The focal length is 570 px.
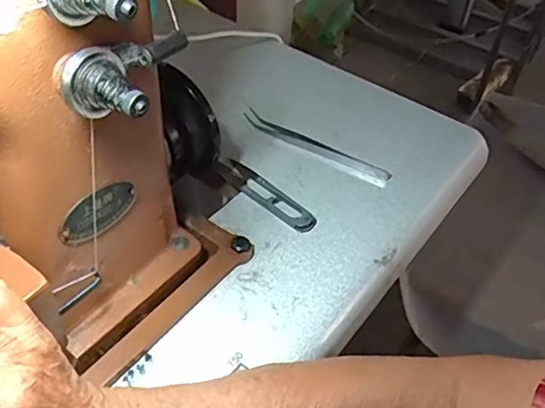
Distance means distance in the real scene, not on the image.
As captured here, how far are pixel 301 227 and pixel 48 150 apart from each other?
218 mm

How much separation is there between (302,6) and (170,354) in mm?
1792

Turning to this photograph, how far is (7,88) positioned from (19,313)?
0.105 m

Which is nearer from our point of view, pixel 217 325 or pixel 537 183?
pixel 217 325

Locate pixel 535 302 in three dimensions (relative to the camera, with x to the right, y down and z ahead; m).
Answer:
(0.300, 0.112, 0.653)

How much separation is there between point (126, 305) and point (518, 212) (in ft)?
1.948

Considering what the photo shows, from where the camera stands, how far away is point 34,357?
0.867 feet

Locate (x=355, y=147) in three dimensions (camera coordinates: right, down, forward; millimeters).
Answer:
(74, -51, 513)

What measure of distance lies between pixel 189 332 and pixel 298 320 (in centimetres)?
7.6

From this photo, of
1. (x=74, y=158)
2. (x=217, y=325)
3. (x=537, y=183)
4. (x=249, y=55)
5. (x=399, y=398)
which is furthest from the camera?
(x=537, y=183)

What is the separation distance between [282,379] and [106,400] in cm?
9.9

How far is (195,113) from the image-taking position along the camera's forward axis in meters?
0.418

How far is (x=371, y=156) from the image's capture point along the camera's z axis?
0.504 m

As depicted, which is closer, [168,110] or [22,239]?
[22,239]

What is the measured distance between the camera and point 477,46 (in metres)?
1.924

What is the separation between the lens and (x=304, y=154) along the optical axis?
0.509 meters

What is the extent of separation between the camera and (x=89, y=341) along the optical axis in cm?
36.4

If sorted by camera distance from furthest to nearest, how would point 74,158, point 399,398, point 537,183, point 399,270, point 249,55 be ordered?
point 537,183 → point 249,55 → point 399,270 → point 399,398 → point 74,158

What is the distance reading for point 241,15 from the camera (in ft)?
5.951

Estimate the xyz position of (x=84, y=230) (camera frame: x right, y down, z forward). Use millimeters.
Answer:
(-108, 15, 327)

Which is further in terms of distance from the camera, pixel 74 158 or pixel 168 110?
pixel 168 110

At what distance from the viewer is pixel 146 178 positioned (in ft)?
1.170

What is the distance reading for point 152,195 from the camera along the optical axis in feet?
1.218
